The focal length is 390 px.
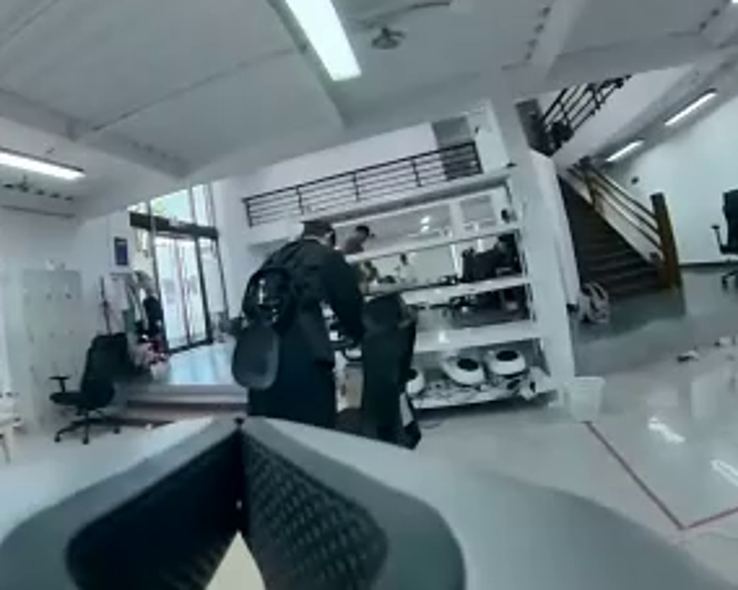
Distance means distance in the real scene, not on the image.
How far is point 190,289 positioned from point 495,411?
430.5 centimetres

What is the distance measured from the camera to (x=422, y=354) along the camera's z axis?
3.619 m

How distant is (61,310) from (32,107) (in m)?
2.523

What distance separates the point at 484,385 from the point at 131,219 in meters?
4.656

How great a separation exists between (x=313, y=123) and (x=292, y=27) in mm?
1836

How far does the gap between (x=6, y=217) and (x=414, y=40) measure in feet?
15.244

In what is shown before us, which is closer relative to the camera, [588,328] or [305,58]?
[305,58]

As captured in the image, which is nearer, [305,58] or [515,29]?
[305,58]

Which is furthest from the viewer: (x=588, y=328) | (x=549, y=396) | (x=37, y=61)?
(x=588, y=328)

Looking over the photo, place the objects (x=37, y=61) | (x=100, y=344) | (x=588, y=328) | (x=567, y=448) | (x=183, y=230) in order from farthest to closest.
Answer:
(x=183, y=230) > (x=588, y=328) > (x=100, y=344) > (x=567, y=448) > (x=37, y=61)

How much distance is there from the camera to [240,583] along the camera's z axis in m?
0.611

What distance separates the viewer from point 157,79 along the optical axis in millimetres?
2211

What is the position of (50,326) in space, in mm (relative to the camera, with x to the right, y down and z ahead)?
(-3381, 480, 3387)

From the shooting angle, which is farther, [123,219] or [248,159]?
[123,219]

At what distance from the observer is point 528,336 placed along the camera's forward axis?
3.363 metres

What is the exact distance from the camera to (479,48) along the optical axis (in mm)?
2955

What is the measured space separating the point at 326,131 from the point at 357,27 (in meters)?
1.553

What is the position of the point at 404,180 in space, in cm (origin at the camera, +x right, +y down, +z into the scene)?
(78.2, -230.9, 808.0)

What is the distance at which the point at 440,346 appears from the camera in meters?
3.330

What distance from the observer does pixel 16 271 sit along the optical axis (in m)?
3.258

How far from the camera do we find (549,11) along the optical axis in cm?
256.5

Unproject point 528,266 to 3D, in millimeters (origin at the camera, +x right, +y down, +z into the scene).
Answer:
(1394, -220, 3531)

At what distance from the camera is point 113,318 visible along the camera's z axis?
445.7 centimetres
